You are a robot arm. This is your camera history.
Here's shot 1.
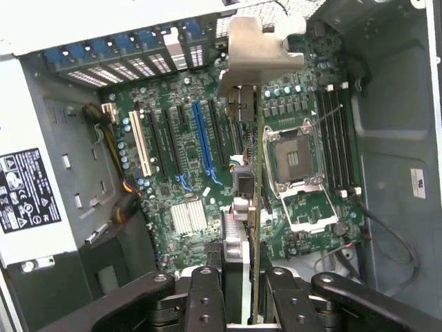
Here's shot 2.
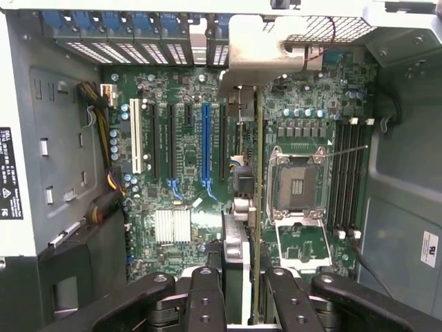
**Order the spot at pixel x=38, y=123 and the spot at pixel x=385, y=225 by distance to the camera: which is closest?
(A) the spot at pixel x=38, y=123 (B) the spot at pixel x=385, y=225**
(A) the spot at pixel x=38, y=123

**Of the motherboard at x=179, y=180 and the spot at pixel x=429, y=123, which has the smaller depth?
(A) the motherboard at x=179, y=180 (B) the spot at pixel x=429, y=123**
(B) the spot at pixel x=429, y=123

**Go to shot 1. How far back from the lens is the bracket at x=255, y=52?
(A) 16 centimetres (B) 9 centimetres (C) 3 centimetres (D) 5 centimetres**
(B) 9 centimetres

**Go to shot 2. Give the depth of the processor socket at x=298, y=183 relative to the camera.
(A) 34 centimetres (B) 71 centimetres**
(A) 34 centimetres

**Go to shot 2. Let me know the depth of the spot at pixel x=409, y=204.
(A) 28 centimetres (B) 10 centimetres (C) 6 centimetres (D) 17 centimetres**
(A) 28 centimetres

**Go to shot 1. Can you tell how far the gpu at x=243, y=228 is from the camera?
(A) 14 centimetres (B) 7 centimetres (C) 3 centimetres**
(A) 14 centimetres

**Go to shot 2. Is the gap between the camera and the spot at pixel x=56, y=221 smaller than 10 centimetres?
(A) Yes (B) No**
(B) No

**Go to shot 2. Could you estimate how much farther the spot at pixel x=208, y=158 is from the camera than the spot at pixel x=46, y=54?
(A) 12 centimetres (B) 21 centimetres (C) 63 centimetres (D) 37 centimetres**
(A) 12 centimetres

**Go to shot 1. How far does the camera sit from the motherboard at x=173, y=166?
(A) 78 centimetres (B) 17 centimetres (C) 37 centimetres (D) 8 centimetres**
(C) 37 centimetres

